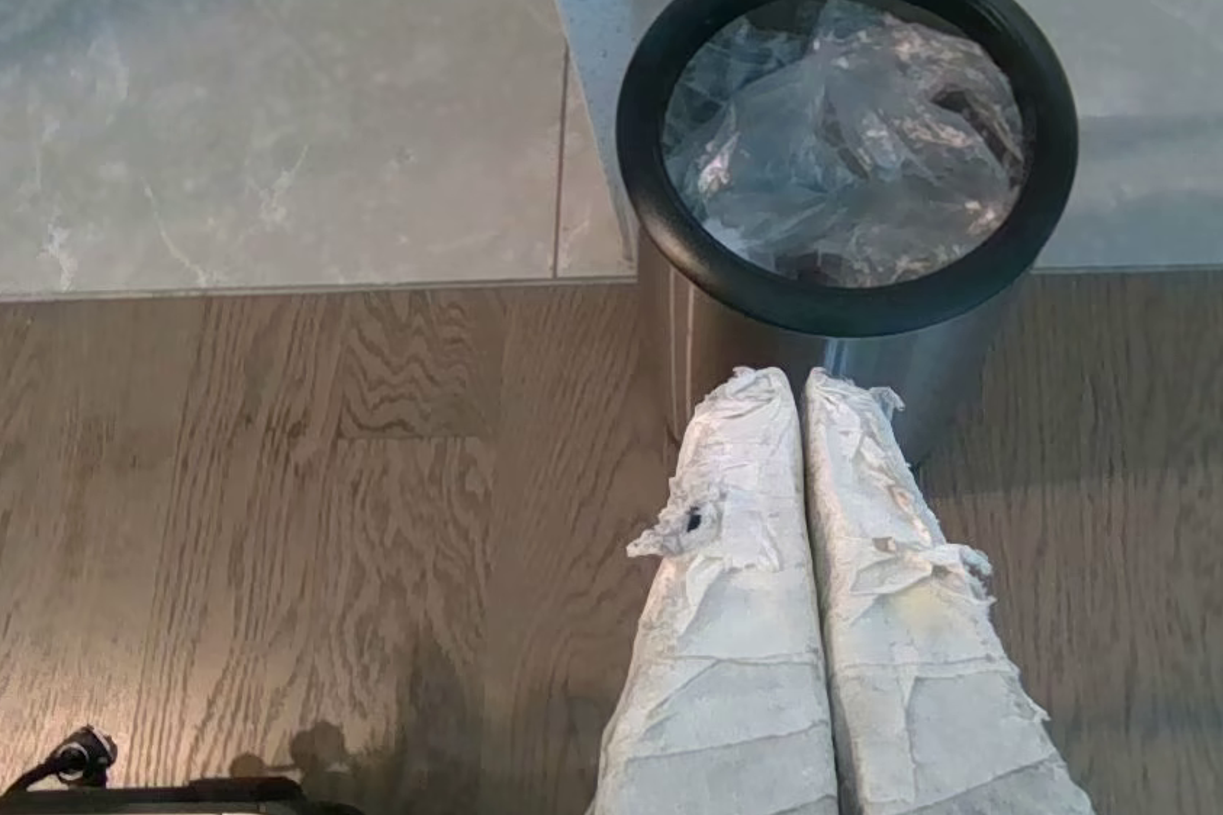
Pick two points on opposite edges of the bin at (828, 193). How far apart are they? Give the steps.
Physical size ≈ 19.8 cm
Edge pixels: (622, 172), (1060, 217)
Size in the image = √((1060 − 622)² + (217 − 172)²) = 440 px
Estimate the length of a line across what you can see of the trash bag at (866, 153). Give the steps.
Physical size ≈ 16.9 cm
Edge pixels: (678, 87), (1012, 205)
Size in the image = √((1012 − 678)² + (205 − 87)²) = 354 px
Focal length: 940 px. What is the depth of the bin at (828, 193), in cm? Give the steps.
Depth = focal length × physical size ÷ size in the image = 940 × 19.8 ÷ 440 = 42.3 cm
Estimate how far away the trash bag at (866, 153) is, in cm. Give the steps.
Depth = focal length × physical size ÷ size in the image = 940 × 16.9 ÷ 354 = 44.9 cm
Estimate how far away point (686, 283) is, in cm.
42.7
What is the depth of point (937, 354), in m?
0.447
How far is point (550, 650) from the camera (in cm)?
69.4
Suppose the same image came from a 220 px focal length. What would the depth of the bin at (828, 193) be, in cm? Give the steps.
Depth = focal length × physical size ÷ size in the image = 220 × 19.8 ÷ 440 = 9.9 cm
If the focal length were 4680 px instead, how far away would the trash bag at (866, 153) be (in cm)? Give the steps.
Depth = focal length × physical size ÷ size in the image = 4680 × 16.9 ÷ 354 = 223.4 cm
